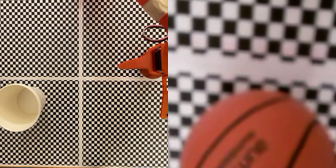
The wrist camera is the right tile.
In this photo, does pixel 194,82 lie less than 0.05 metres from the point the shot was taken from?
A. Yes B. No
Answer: B
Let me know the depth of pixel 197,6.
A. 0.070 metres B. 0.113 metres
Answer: B
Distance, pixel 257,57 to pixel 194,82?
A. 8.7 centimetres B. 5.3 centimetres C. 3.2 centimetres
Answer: C
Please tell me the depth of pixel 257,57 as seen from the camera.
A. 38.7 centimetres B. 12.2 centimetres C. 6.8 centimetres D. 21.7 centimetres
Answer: B
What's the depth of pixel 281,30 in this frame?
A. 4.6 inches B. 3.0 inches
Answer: A
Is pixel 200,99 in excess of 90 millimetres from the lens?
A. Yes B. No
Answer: A
